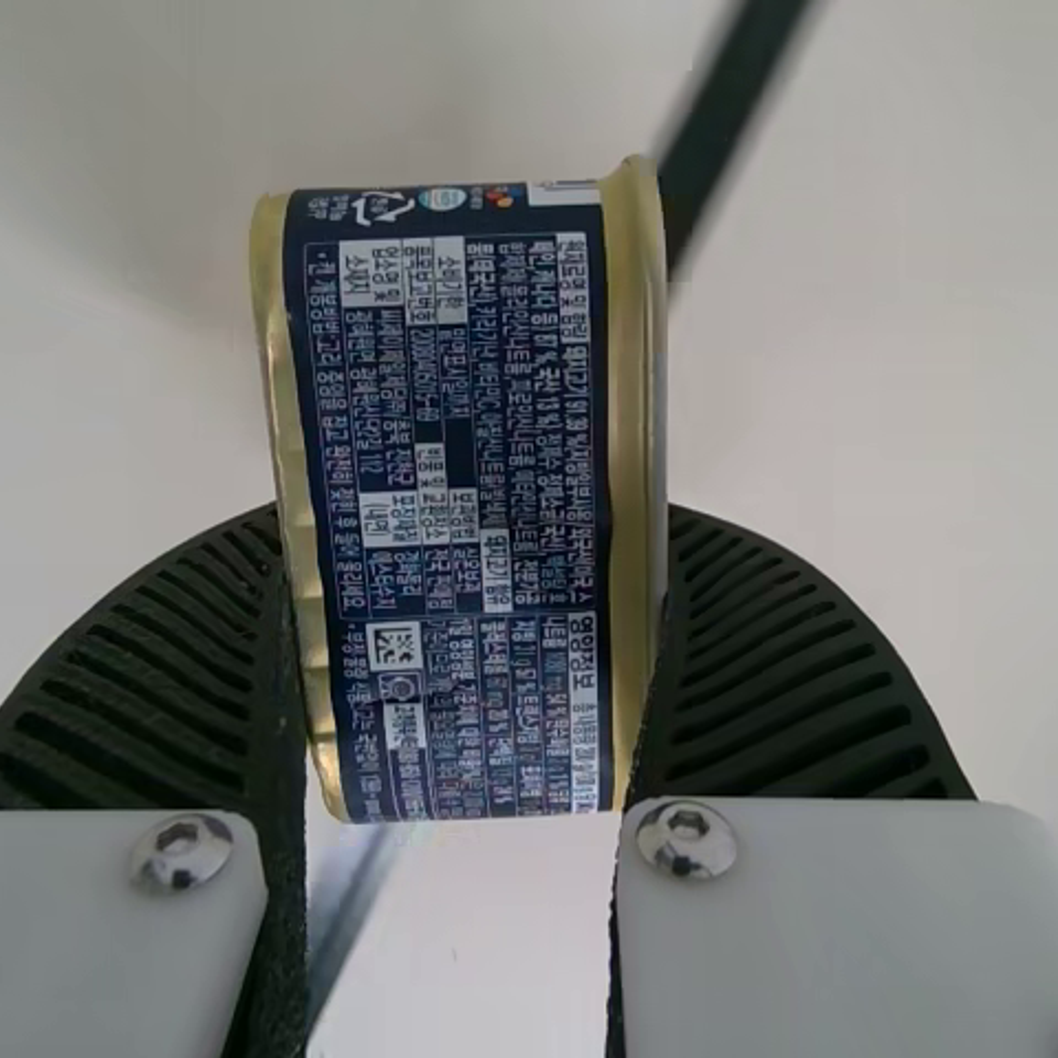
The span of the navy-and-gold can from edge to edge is 45 mm.
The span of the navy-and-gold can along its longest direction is 78 mm.
